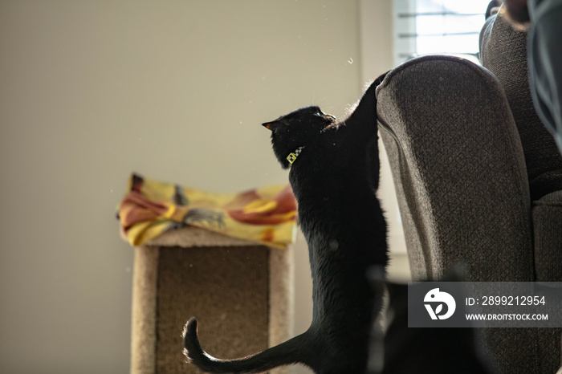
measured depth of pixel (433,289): 93cm
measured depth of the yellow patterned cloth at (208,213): 167cm
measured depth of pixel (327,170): 102cm
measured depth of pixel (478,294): 93cm
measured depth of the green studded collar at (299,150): 107cm
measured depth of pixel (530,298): 93cm
